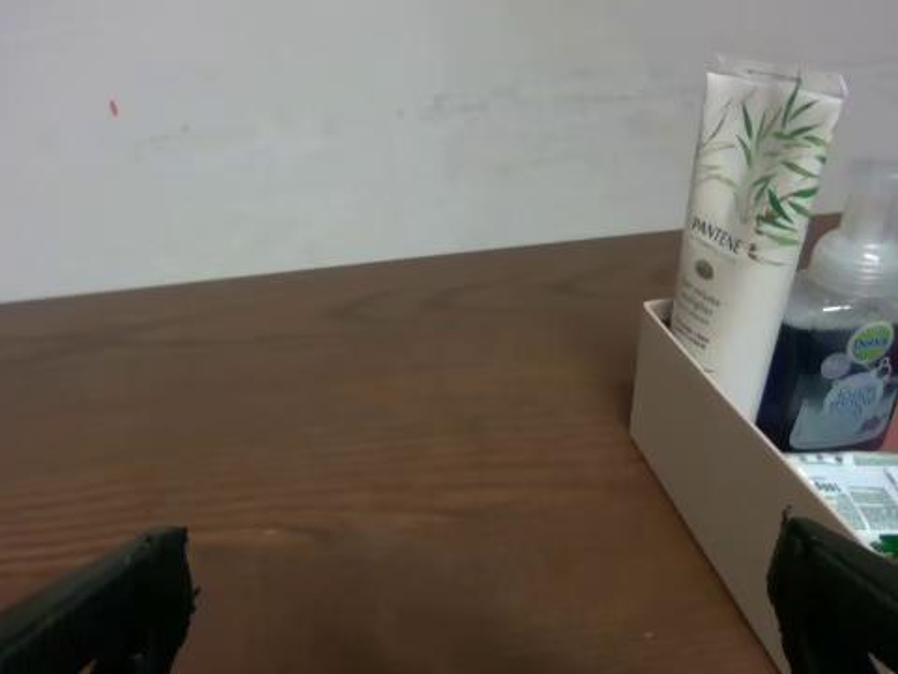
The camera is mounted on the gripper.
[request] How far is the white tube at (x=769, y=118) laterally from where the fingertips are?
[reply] 4.7 inches to the right.
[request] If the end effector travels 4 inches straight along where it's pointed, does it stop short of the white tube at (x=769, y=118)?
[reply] Yep.
